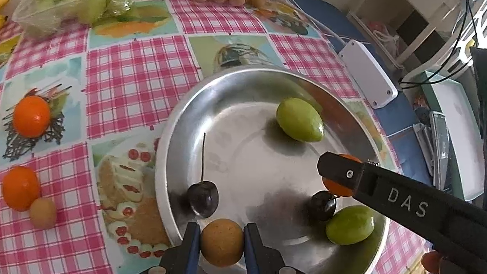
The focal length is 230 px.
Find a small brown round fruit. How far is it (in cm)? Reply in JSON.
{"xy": [222, 236], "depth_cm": 10.8}
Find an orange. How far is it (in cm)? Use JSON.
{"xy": [31, 120], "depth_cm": 14.5}
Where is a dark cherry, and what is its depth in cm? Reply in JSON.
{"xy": [322, 203], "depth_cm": 18.4}
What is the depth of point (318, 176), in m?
0.22
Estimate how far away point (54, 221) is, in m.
0.14
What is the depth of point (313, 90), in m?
0.22
